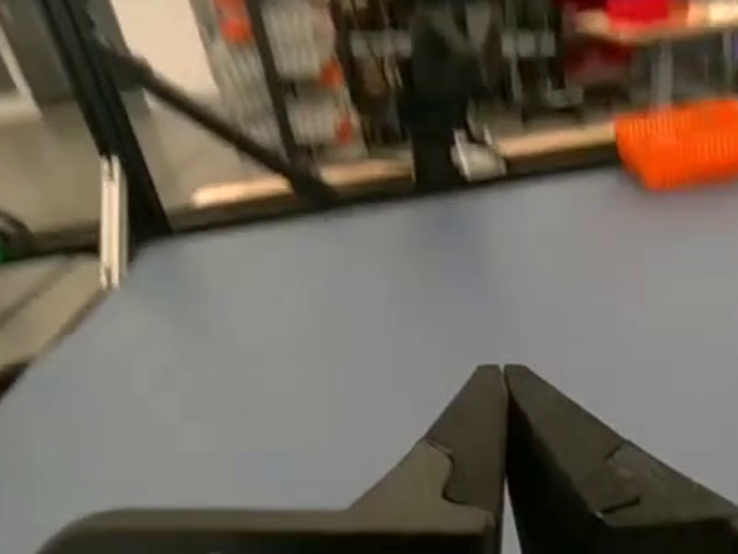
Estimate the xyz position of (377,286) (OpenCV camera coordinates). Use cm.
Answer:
(0.9, 0.8, 53.0)

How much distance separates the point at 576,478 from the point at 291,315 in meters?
0.46

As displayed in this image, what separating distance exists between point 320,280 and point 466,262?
138mm

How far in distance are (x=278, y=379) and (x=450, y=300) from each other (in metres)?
0.15

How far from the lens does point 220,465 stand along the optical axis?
0.36 metres

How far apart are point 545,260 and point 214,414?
11.70 inches

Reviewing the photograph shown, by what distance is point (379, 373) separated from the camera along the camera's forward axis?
0.41 meters

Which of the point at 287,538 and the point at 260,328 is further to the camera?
the point at 260,328

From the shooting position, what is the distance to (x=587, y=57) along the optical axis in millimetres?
3953

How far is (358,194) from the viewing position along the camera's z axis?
72.0 cm

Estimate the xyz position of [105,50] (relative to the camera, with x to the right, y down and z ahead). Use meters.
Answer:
(-0.277, -0.240, 0.664)

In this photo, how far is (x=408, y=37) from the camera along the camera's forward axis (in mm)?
483

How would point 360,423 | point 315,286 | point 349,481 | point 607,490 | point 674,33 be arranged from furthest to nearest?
point 674,33 > point 315,286 > point 360,423 > point 349,481 > point 607,490

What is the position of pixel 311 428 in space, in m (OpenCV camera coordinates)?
(-0.035, 0.095, 0.375)

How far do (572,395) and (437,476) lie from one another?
12.34 inches

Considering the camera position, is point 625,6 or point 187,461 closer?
point 187,461

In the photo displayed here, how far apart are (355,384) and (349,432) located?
0.05 metres

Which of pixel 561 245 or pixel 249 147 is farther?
pixel 249 147

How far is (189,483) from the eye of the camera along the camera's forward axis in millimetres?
354

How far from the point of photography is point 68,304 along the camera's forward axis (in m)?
0.63

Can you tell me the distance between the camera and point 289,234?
683 mm

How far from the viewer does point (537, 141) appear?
30.21 inches

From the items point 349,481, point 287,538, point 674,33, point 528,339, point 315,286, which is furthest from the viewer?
point 674,33
